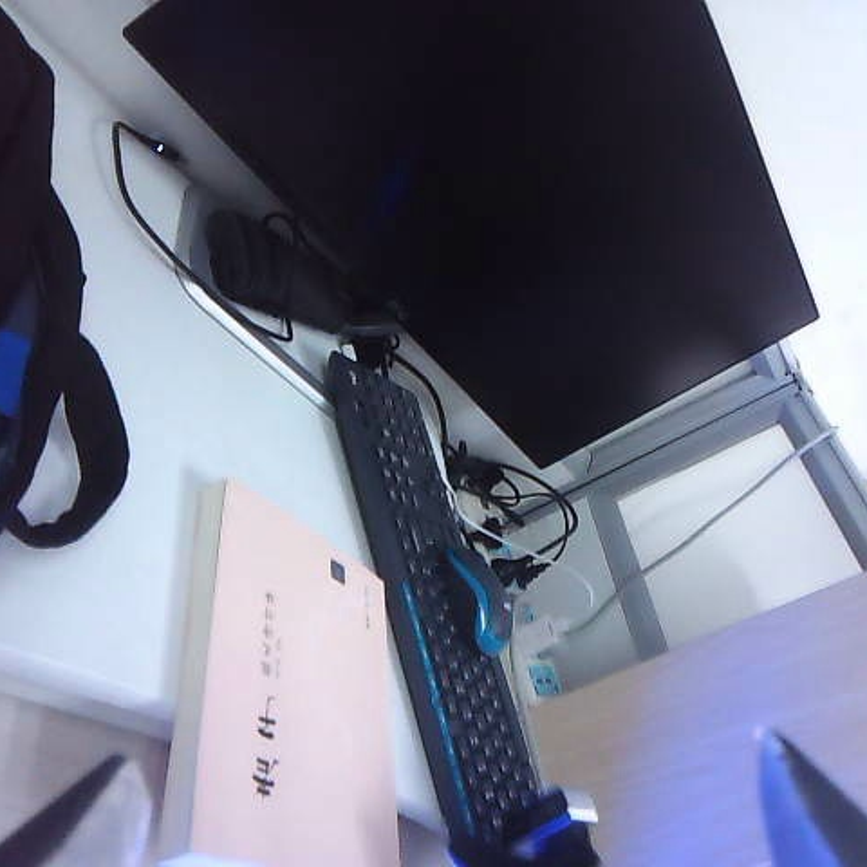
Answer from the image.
With 0.1 metres more along my pointing direction, would I still be short of the pale pink book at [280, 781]? Return a boolean.
true
Which horizontal and vertical shift centers the end effector on the pale pink book in m? Digits only. Use signs: + is right and down.
-0.117, 0.276
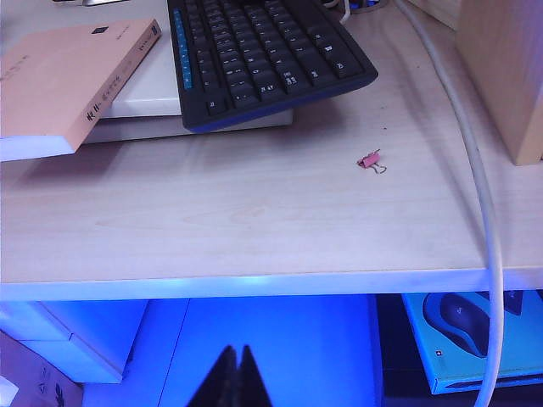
With 0.6 metres more along my pointing direction, would I still be short of the keyboard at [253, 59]? Return a boolean.
false
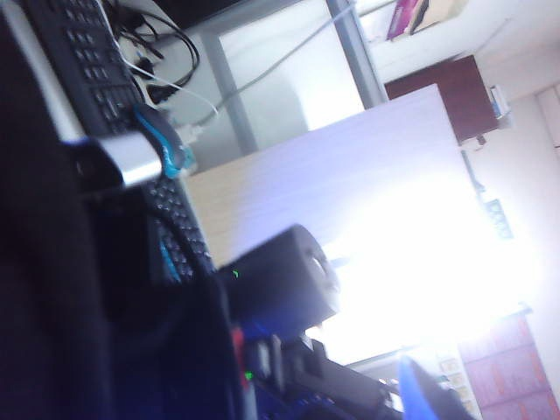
With 0.6 metres more along my pointing direction, would I still be short of the keyboard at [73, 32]? Return a boolean.
false
